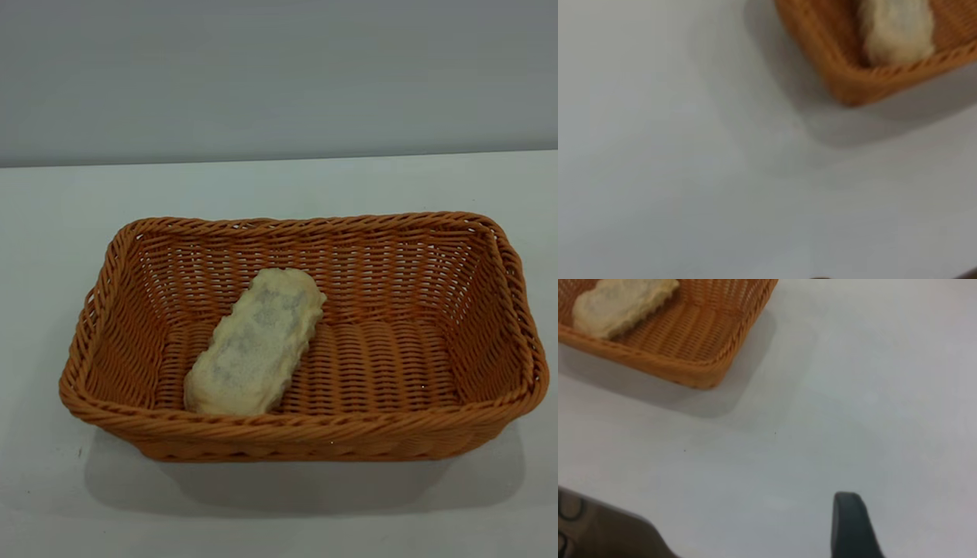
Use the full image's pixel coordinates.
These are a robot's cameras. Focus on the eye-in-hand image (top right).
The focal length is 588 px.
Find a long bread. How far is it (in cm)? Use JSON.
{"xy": [895, 7], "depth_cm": 51.5}
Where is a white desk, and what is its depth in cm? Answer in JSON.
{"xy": [618, 191], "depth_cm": 50.7}
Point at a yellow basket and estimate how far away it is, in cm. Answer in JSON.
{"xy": [858, 79], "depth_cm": 43.9}
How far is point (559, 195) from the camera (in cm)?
50.7
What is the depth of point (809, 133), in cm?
52.6
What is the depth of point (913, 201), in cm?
49.3
